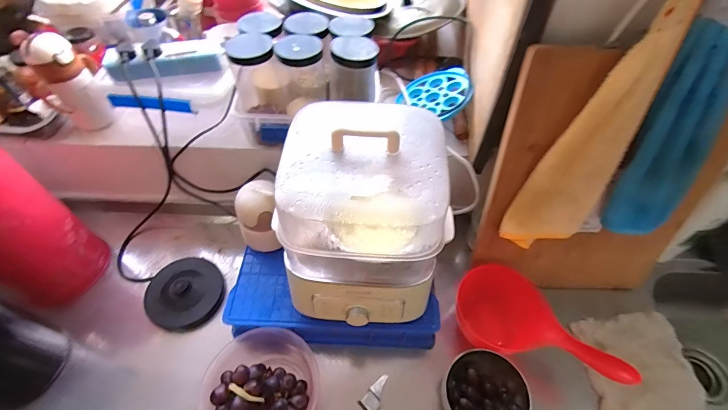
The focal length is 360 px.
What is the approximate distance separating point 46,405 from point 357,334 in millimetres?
527

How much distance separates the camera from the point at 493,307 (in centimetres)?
67.6

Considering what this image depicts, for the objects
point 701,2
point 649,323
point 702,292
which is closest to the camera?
point 701,2

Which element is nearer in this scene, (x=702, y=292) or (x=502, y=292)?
(x=502, y=292)

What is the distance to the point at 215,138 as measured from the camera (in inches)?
27.03

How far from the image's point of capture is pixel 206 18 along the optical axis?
88.7 centimetres

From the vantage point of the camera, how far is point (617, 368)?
20.73 inches

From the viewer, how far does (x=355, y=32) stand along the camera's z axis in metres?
0.568

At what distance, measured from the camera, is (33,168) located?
73.8 cm

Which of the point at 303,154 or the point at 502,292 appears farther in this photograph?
the point at 502,292

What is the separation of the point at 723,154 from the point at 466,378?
0.499m

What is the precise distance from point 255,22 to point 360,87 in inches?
7.78

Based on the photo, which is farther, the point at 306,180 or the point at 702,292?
the point at 702,292

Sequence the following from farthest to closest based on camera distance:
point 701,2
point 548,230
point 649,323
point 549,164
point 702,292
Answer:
point 702,292
point 649,323
point 548,230
point 549,164
point 701,2

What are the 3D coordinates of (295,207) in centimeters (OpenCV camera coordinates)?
(-7.5, 0.2, 40.2)

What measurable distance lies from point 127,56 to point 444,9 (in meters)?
0.614

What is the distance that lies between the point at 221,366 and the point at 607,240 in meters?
0.665

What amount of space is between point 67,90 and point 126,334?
0.440 m

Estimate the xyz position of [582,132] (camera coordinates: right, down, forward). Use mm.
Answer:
(283, -94, 472)

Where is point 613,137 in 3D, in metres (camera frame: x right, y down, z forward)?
(0.327, -0.088, 0.476)

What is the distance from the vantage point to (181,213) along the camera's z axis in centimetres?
79.7

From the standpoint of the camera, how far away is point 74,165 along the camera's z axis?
0.807m

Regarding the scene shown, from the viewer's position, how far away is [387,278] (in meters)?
0.491
